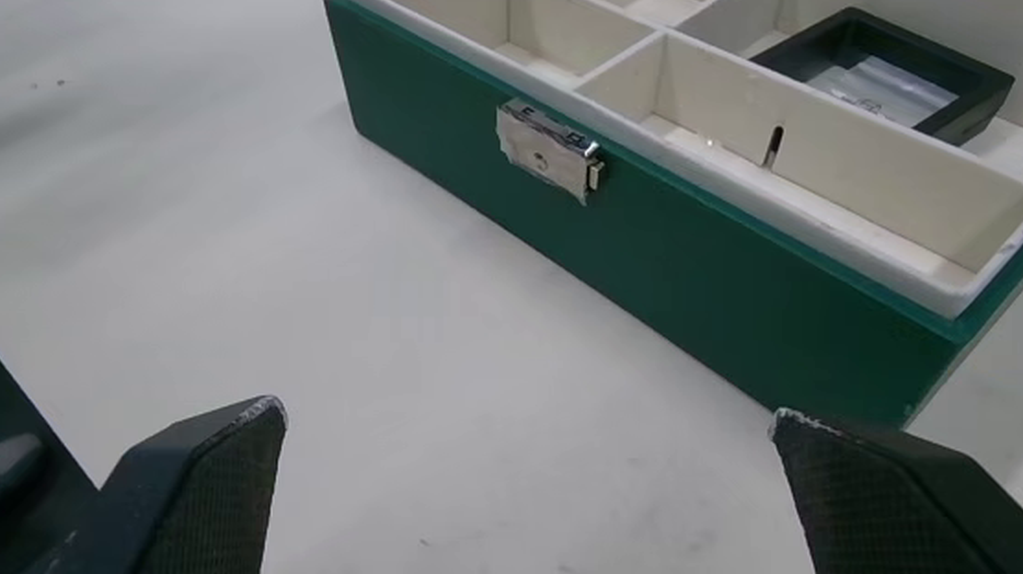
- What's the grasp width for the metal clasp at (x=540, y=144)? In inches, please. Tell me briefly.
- In reality, the metal clasp at (x=540, y=144) is 0.7 inches wide.
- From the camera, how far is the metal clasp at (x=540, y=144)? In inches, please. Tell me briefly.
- The metal clasp at (x=540, y=144) lies at roughly 7.9 inches from the camera.
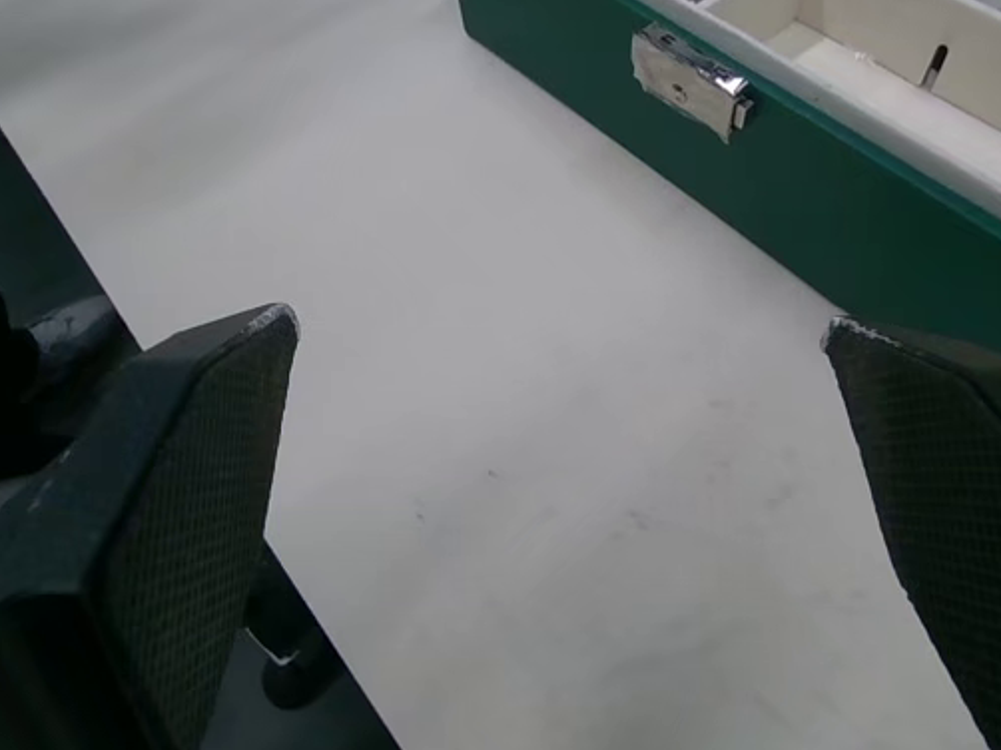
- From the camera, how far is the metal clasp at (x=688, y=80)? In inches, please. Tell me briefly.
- The metal clasp at (x=688, y=80) lies at roughly 7.8 inches from the camera.
